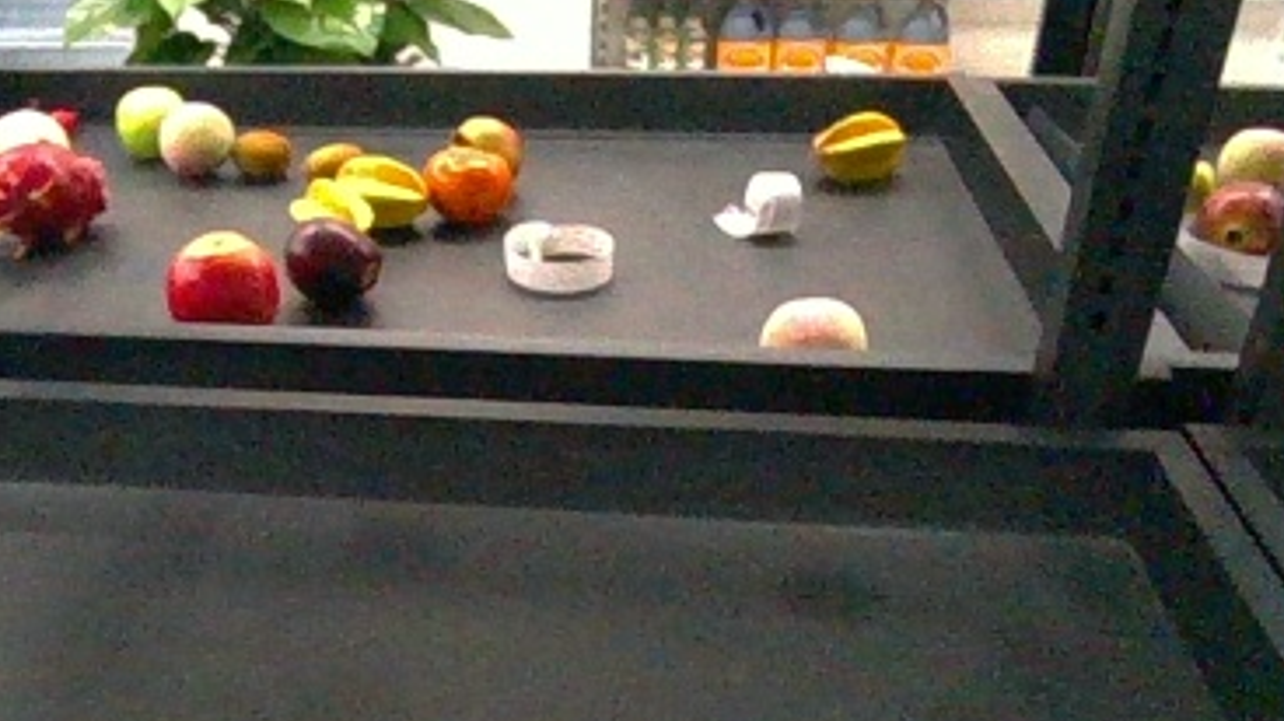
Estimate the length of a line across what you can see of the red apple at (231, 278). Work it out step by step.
True span ≈ 8.9 cm
Opposite edges: (169, 278), (278, 278)
Span in pixels = 278 − 169 = 109 px
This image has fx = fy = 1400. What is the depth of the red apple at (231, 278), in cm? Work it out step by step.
Distance = focal length × true span / span in pixels = 1400 × 8.9 / 109 = 114.3 cm
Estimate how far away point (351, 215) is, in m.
1.306
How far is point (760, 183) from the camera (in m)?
1.343
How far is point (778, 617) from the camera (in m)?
0.832
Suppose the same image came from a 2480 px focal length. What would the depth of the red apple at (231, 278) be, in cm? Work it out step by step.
Distance = focal length × true span / span in pixels = 2480 × 8.9 / 109 = 202.5 cm
